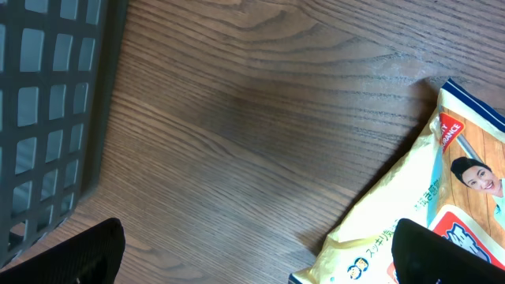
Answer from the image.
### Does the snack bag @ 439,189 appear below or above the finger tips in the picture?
The snack bag @ 439,189 appears above the finger tips in the picture.

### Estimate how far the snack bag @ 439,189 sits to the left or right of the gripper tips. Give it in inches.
Something like 5.3in right.

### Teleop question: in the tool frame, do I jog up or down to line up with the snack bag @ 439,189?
It's down in the gripper's frame.

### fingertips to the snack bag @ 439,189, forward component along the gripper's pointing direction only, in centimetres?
About 8.1cm along the axis.

